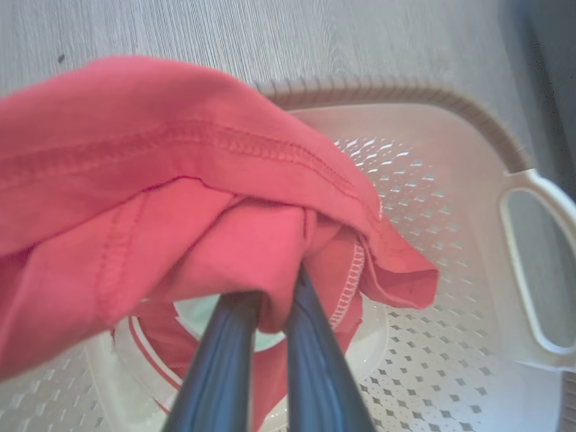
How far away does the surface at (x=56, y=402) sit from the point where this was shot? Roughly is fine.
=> The depth is 0.17 m.
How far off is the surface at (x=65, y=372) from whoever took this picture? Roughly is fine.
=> Estimated at 0.18 m.
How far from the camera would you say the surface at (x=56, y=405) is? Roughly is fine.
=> Roughly 0.17 m.
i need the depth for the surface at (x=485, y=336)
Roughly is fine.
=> About 0.19 m.
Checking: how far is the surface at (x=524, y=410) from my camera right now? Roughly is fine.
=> Depth: 0.17 m.
